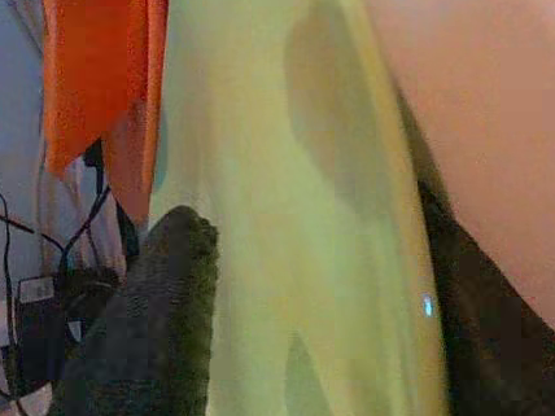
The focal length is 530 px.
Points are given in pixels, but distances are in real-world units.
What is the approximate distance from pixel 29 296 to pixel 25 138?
0.172 meters

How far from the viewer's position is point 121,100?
283 millimetres

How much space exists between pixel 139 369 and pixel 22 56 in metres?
0.502

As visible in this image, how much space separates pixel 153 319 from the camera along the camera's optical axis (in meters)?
0.068

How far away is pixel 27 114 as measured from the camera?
514mm

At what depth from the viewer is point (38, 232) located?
587 mm

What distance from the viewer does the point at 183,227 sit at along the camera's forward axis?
91mm

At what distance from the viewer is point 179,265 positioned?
0.079m

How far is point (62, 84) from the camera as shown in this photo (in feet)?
0.813

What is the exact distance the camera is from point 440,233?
0.257ft

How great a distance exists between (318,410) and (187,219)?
0.204 ft

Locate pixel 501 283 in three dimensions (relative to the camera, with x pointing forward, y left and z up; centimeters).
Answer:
(7.2, -3.0, -1.0)

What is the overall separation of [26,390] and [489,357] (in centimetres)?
58.3

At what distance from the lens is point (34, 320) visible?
53.4 centimetres

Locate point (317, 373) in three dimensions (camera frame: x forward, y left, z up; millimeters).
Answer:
(125, -9, -39)

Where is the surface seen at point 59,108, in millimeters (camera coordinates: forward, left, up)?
(251, 108, 49)
